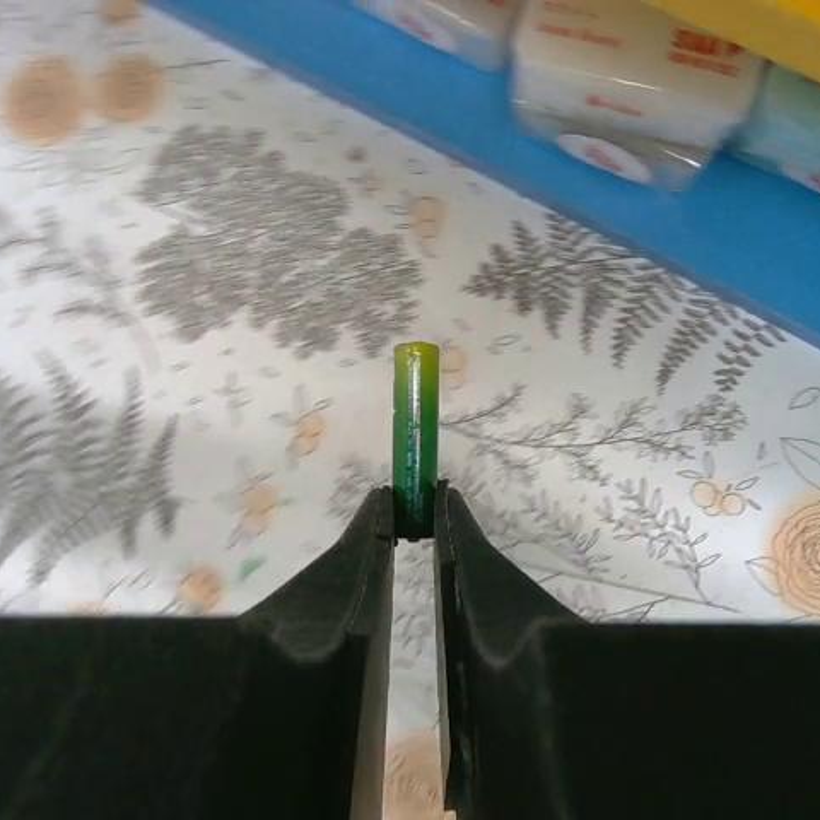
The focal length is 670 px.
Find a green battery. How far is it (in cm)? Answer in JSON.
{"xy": [415, 359], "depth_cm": 14.5}
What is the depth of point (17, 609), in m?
0.28
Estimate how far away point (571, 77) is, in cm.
19.3
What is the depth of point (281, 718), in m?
0.05
